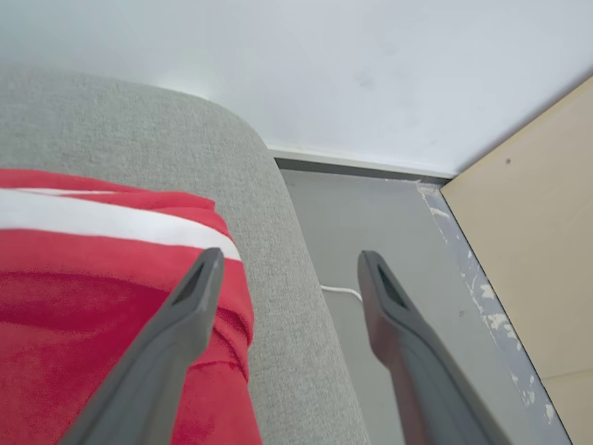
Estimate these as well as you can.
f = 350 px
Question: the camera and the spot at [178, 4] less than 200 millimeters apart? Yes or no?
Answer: No.

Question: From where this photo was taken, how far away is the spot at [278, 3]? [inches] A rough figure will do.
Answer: About 17 inches.

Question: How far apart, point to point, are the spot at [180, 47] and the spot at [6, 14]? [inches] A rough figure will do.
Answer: ~8 inches

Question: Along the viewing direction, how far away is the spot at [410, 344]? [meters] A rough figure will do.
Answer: Estimated at 0.07 meters.

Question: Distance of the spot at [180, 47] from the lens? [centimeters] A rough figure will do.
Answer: Somewhere near 46 centimeters.

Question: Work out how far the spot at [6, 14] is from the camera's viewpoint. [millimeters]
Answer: Roughly 363 millimeters.

